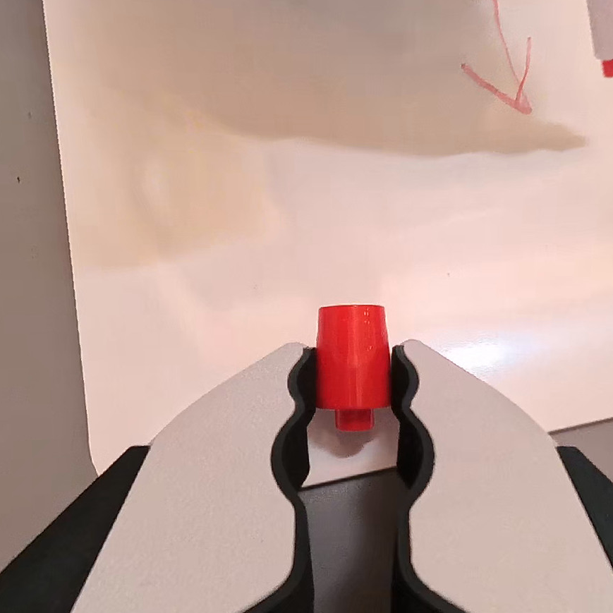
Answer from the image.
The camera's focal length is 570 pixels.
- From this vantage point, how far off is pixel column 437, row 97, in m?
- ~0.177 metres
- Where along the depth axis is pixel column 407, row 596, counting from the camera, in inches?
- ~2.6 inches
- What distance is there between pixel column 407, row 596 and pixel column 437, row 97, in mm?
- ~150 millimetres
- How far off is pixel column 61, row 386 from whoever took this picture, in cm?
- ~15.4 centimetres
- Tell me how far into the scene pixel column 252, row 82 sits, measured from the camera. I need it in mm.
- ~185 millimetres
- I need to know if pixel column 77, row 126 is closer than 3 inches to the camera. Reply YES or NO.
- NO
